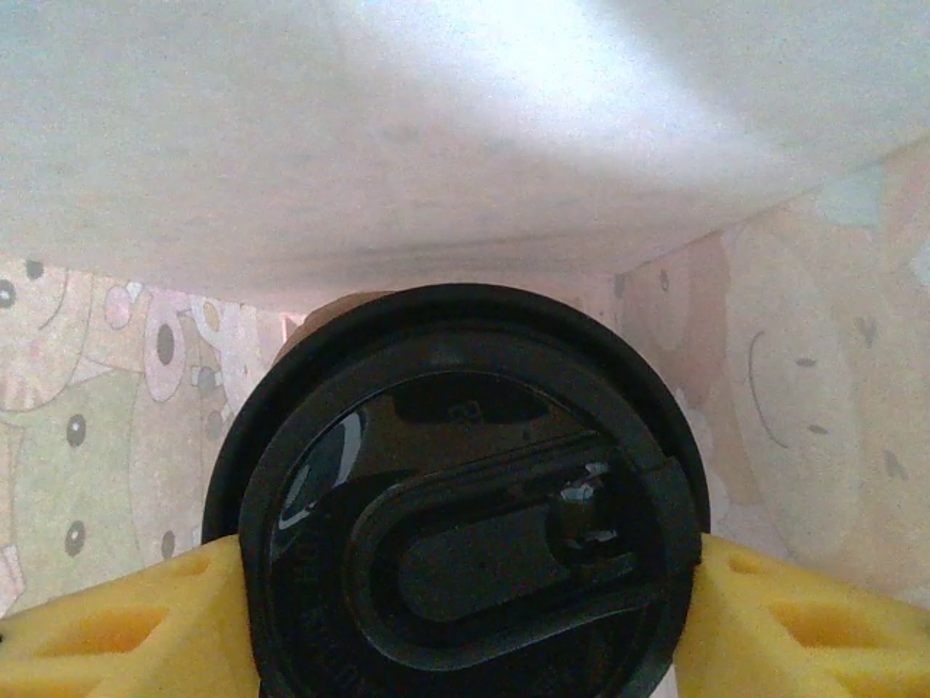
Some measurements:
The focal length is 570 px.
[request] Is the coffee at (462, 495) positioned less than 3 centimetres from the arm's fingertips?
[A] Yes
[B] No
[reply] [A] Yes
